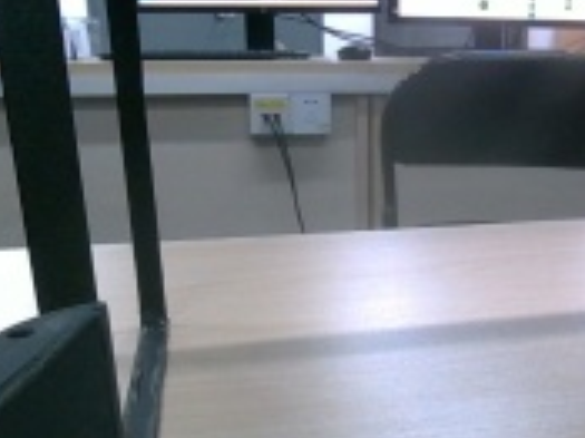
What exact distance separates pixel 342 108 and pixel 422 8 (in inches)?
17.46

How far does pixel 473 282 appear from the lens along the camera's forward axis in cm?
44.6

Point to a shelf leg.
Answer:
(145, 412)

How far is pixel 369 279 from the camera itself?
467mm

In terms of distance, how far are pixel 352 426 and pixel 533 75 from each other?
836mm

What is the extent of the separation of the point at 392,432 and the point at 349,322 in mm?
120

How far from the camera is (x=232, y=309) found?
416 mm

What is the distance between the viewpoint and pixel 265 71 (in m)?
1.540

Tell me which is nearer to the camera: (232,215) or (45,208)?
(45,208)

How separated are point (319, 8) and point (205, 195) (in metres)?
0.605

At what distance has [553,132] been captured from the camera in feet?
3.452

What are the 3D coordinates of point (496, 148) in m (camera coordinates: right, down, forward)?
(0.310, -0.106, 1.086)

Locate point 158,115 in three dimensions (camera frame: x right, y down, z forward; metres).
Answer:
(-0.263, -0.205, 1.542)

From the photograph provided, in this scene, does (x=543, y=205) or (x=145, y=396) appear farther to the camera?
(x=543, y=205)

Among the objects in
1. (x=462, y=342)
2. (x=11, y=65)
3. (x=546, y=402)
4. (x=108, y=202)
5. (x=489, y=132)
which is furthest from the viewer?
(x=108, y=202)

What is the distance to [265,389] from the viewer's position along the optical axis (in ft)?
1.053

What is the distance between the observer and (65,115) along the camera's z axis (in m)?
0.179

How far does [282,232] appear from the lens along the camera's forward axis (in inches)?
64.05
